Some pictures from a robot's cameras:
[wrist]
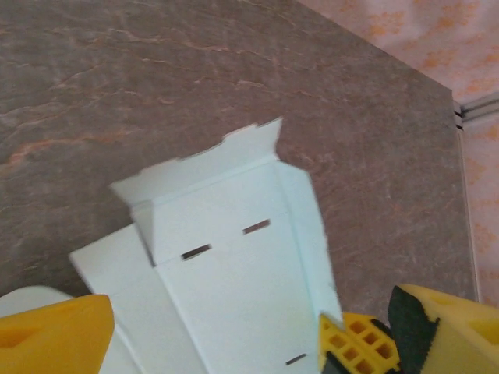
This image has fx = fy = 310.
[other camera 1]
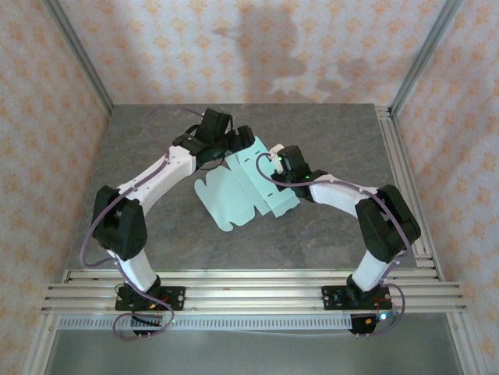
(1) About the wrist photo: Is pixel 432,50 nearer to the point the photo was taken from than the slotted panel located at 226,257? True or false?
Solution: False.
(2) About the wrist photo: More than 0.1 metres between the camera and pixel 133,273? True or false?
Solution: True.
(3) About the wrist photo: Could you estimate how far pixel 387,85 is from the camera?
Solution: 0.487 metres.
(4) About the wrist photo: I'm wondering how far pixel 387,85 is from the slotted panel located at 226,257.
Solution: 0.419 metres.
